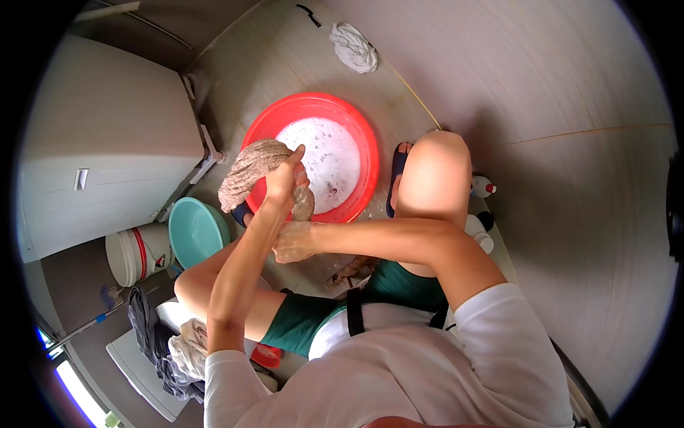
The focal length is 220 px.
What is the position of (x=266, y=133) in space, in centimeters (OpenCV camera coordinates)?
(-30.1, -26.4, 71.4)

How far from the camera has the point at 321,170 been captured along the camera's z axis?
759 millimetres

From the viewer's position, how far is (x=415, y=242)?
26.9cm

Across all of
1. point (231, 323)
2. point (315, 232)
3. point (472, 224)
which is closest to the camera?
point (231, 323)

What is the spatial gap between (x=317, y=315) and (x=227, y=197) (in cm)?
33.8

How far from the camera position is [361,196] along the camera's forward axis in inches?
25.88

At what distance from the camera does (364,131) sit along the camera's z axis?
62.2cm

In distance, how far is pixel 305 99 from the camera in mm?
612

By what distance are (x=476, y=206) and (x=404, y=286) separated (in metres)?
0.51

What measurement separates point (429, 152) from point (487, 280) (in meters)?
0.17

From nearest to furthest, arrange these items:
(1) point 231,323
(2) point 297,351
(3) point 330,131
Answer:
(1) point 231,323
(2) point 297,351
(3) point 330,131

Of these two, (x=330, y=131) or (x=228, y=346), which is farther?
(x=330, y=131)

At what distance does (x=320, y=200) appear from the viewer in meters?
0.77

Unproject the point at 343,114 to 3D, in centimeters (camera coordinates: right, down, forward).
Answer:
(-2.3, -29.0, 64.3)

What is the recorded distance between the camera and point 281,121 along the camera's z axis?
70.1cm

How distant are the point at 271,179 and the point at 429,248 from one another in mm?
263

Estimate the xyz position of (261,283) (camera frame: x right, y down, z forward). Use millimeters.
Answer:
(-396, 336, 870)

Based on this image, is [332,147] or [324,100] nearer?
[324,100]

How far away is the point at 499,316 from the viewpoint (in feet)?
0.49

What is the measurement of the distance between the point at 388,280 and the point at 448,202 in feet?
0.73

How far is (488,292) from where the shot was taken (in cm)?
17.2

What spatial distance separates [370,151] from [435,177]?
0.38m

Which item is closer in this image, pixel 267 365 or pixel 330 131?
pixel 330 131
